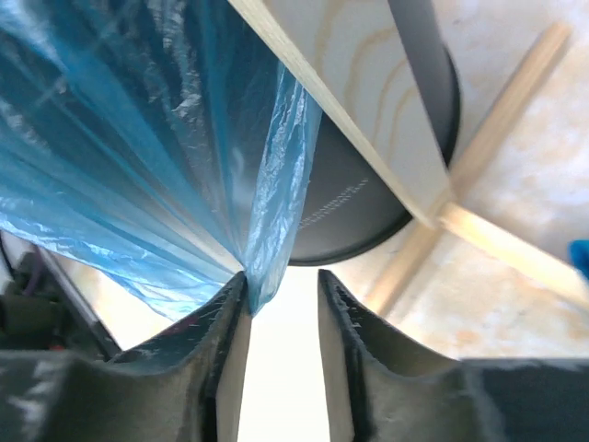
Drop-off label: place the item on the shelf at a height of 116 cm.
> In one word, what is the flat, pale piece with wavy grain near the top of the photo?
Plank
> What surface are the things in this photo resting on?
They are resting on a pale, mottled floor.
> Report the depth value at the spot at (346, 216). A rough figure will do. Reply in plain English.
Along the camera's viewing axis, the spot at (346, 216) is 233 mm out.
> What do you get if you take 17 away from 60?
43
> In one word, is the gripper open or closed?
Open
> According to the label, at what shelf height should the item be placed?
116 cm
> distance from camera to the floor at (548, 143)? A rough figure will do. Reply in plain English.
The z-distance from the camera to the floor at (548, 143) is 254 mm.
